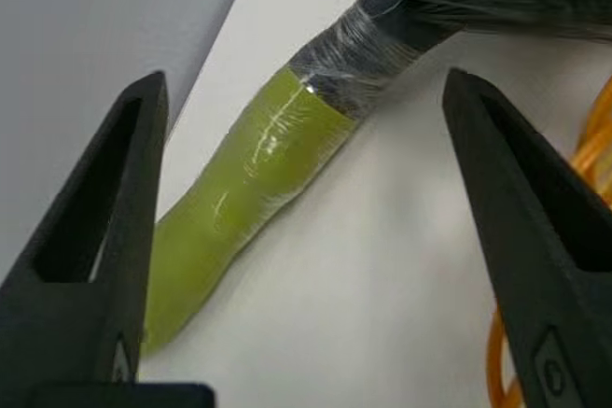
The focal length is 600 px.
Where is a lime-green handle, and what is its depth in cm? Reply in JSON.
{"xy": [289, 131], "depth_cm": 18.0}
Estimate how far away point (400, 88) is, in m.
0.193
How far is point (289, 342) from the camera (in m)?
0.191
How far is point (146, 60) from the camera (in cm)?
22.0
